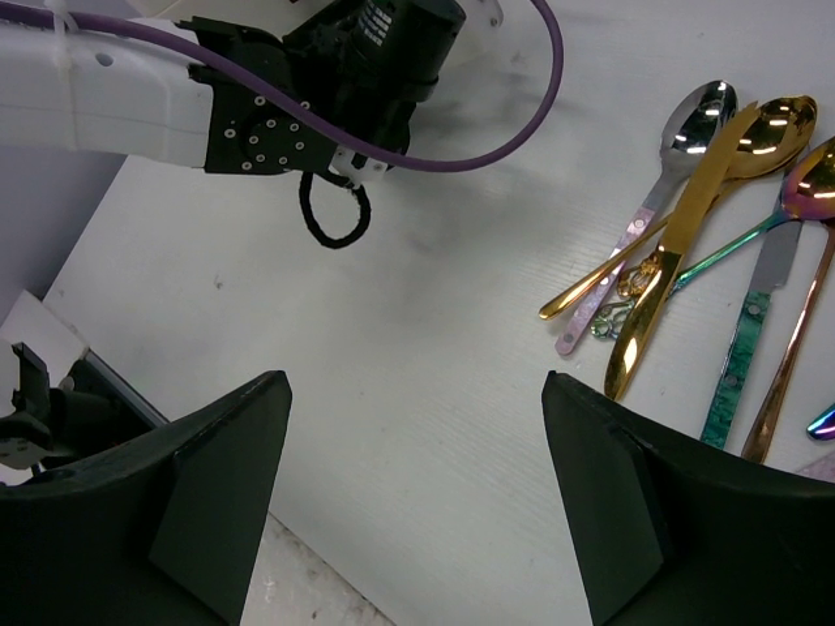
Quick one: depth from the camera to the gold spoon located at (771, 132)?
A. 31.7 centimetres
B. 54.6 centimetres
A
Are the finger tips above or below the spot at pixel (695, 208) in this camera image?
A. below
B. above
A
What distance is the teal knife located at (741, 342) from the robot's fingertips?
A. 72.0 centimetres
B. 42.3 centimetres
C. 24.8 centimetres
C
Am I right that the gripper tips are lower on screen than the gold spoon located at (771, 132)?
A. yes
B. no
A
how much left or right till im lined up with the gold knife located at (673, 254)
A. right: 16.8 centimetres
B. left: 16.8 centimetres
A
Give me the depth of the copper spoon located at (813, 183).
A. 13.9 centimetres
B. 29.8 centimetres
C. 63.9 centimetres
B
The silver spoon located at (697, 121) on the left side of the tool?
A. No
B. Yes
A
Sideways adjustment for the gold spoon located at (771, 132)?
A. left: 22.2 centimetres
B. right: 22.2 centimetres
B
